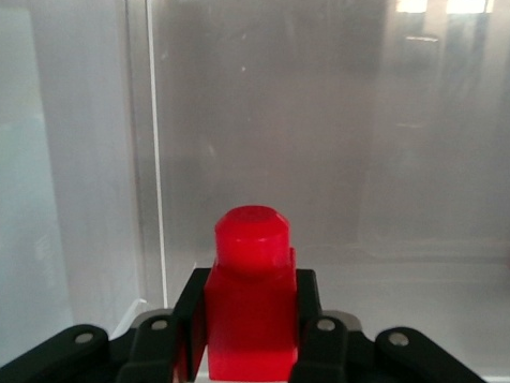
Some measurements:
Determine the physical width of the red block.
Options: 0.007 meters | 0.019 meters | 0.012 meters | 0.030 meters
0.030 meters
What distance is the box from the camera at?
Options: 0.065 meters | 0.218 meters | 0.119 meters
0.218 meters
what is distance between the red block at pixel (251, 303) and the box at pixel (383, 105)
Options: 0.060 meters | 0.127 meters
0.127 meters
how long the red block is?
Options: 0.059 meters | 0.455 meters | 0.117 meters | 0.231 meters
0.059 meters
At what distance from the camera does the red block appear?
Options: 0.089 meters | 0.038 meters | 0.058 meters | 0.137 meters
0.137 meters
